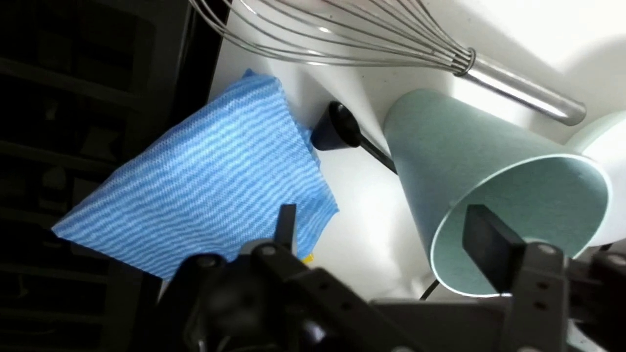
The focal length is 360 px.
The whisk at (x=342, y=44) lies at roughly 23.0 centimeters from the camera.
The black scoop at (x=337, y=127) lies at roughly 25.3 centimeters from the camera.
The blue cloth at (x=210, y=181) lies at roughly 22.7 centimeters from the camera.
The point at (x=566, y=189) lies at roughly 18.3 centimeters from the camera.
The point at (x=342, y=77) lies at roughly 24.8 centimeters from the camera.
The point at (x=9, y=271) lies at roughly 25.8 centimeters from the camera.
